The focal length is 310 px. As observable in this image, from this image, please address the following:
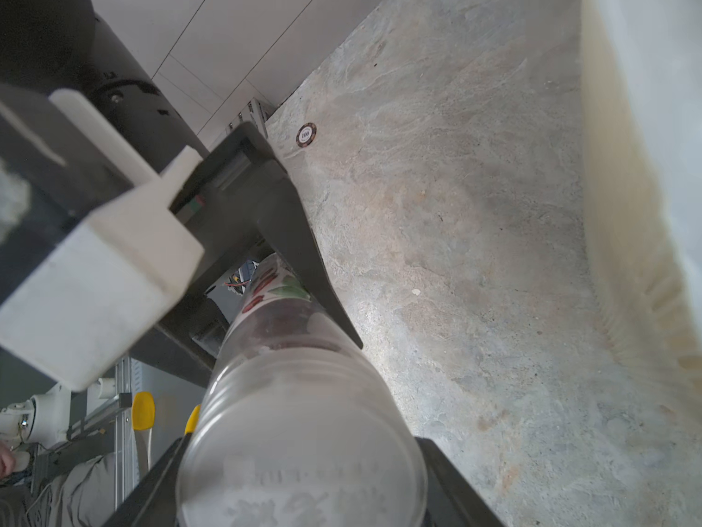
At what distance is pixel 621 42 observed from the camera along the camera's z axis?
0.058 meters

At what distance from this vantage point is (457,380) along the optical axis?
13.28 inches

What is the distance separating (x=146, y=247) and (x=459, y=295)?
0.341m

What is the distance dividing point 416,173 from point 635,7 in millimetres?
373

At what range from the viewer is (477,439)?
0.317 m

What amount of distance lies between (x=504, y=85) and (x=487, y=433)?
353 millimetres

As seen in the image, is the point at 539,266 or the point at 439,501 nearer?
the point at 439,501

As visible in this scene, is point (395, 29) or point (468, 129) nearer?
point (468, 129)

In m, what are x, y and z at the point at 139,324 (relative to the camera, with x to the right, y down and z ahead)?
(-0.041, 0.011, 0.055)

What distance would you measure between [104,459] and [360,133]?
847 mm

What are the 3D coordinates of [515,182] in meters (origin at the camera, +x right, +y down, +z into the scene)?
(0.168, -0.078, 0.362)

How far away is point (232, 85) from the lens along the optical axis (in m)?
0.615

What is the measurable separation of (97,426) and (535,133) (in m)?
0.982

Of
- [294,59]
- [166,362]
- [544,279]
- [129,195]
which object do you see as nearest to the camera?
[129,195]

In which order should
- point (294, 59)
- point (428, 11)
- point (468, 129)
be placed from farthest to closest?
point (294, 59), point (428, 11), point (468, 129)

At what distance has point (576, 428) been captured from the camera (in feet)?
0.944

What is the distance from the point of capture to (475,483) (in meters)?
0.308

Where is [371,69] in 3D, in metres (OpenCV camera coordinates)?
(0.026, -0.281, 0.505)

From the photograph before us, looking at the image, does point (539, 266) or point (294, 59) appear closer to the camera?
point (539, 266)

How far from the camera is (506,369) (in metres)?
0.321

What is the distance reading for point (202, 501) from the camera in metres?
0.064

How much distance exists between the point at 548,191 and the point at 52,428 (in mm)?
1117

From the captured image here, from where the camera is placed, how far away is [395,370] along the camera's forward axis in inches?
14.54
